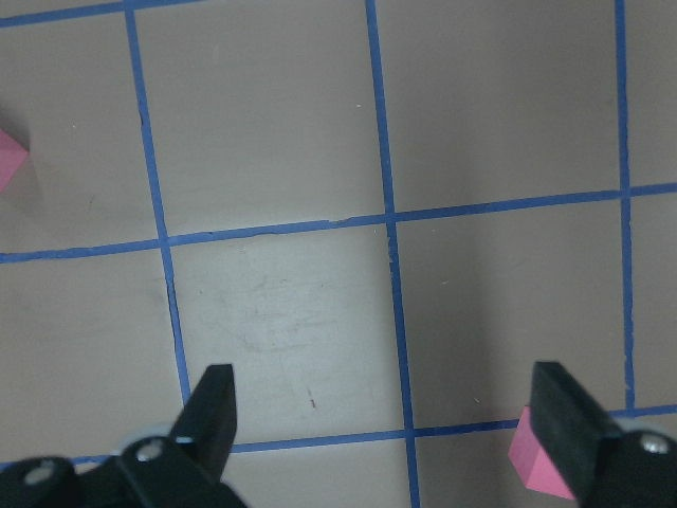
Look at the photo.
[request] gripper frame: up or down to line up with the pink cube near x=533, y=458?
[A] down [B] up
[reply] [A] down
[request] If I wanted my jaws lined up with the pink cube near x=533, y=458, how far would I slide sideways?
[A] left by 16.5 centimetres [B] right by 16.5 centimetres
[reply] [B] right by 16.5 centimetres
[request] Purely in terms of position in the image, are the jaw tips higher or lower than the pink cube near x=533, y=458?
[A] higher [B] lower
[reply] [A] higher
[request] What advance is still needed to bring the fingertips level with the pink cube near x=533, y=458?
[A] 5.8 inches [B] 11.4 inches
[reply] [B] 11.4 inches
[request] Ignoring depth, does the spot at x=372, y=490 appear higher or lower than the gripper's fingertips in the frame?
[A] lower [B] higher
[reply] [A] lower
